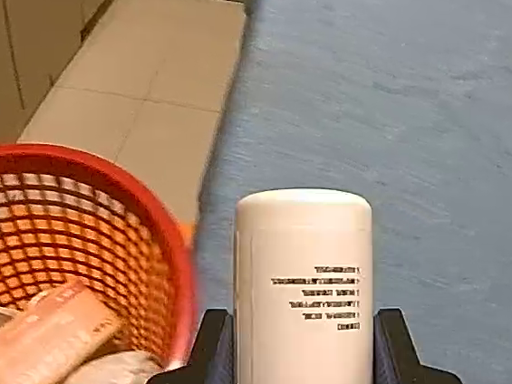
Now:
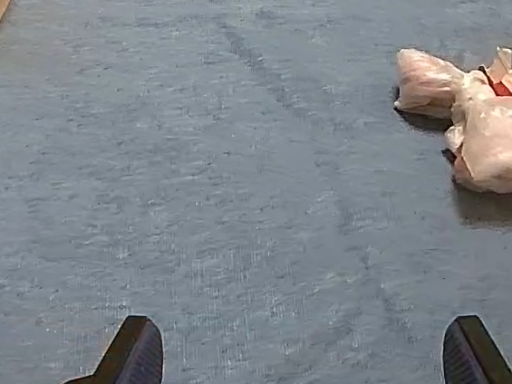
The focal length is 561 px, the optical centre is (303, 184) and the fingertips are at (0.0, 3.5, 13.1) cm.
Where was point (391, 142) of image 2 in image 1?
out of view
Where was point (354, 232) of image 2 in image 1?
out of view
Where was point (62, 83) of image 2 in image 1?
[318, 126]
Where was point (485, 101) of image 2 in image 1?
out of view
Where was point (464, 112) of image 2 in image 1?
out of view
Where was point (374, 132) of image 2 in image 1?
out of view
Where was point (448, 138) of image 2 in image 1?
out of view
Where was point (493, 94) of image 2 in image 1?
out of view
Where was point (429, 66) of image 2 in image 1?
out of view
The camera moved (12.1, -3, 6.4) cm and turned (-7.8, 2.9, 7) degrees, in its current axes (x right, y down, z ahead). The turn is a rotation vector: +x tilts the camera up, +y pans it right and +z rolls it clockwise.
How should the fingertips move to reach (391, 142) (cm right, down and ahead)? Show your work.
In image 1: out of view, so can't triangulate
Estimated depth ~ 30.0 cm
Right of the camera = (x - centre x) * depth / focal length = (391 - 303) * 30.0 / 561 = 4.7 cm
Down from the camera = (y - centre y) * depth / focal length = (142 - 184) * 30.0 / 561 = -2.2 cm
From the fingertips = (right, down, depth) - fingertips = (4.7, -2.2, 30.0) - (0.0, 3.5, 13.1) = (4.7, -5.7, 16.9) cm
Between the fingers? no
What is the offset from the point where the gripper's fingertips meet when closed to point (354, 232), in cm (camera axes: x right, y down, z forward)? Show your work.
In image 1: out of view, so can't triangulate
Estimated depth ~ 26.3 cm
Right of the camera = (x - centre x) * depth / focal length = (354 - 303) * 26.3 / 561 = 2.4 cm
Down from the camera = (y - centre y) * depth / focal length = (232 - 184) * 26.3 / 561 = 2.3 cm
From the fingertips = (right, down, depth) - fingertips = (2.4, 2.3, 26.3) - (0.0, 3.5, 13.1) = (2.4, -1.2, 13.2) cm
Between the fingers? no
